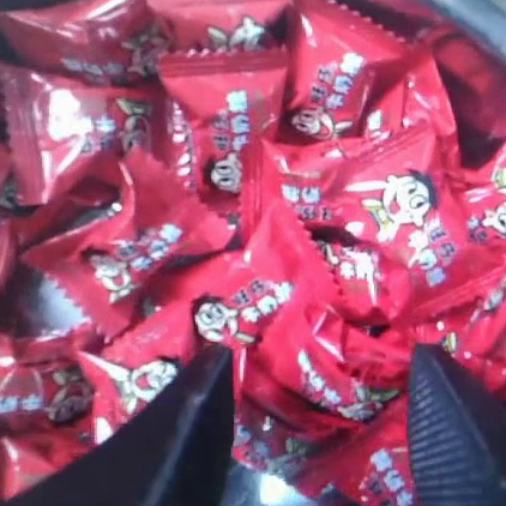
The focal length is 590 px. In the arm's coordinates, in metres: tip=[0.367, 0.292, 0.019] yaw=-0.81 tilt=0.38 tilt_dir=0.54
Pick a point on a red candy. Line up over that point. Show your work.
Red candy: at (212, 13)
Going straight down, the gripper lands at: (321, 375)
Error right in the image ≈ -0.025 m
Error up in the image ≈ 0.078 m
Image right, in the arm's axes = (cos(yaw), sin(yaw)) = (cos(-0.81), sin(-0.81)) = (0.689, -0.724)
Image up, in the arm's axes = (-sin(yaw), cos(yaw)) = (0.724, 0.689)
Move = error right · image right + error up · image up = -0.025 · (0.689, -0.724) + 0.078 · (0.724, 0.689) = (0.039, 0.072) m
Goal = tip + move = (0.367, 0.292) + (0.039, 0.072) = (0.406, 0.364) m
Distance to move = √(0.039² + 0.072²) = 0.082 m
Already lined up (within 0.02 m)? 0.082 ≥ 0.02, so no
